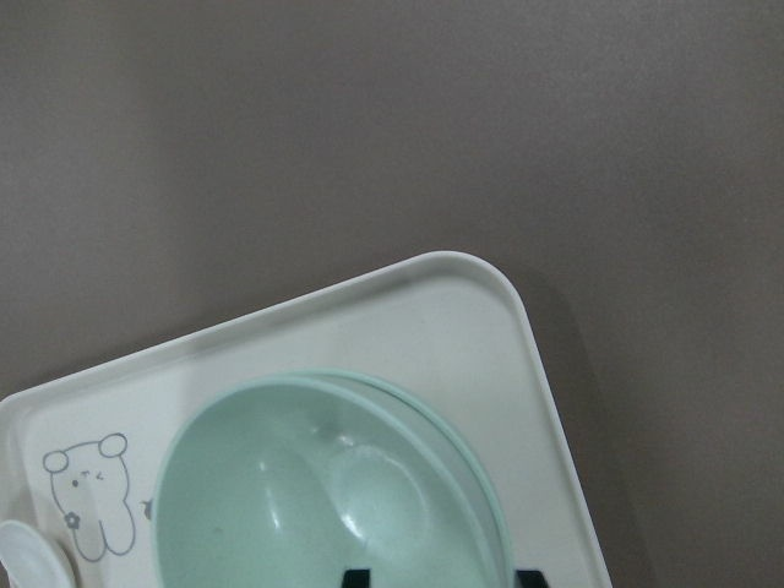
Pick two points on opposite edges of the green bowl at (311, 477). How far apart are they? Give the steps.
True size: about 12.9 cm
Edges: (158, 479), (488, 479)
Apparent size = 488 - 158 = 330 px
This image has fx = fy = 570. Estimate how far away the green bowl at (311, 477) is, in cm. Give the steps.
Depth = focal length * true size / apparent size = 570 * 12.9 / 330 = 22.3 cm
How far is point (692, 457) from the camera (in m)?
0.220
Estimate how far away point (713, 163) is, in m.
0.219
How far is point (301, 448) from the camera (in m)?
0.233
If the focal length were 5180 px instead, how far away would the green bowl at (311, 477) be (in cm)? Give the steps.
Depth = focal length * true size / apparent size = 5180 * 12.9 / 330 = 202.5 cm
